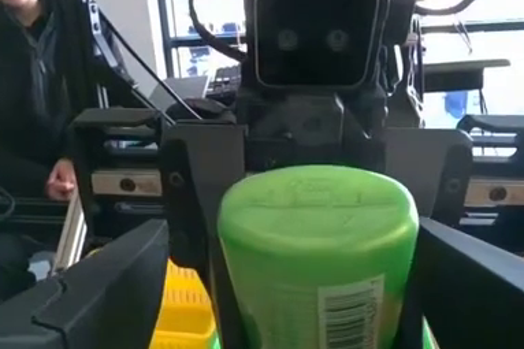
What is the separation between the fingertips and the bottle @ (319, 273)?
approximately 3.2 cm
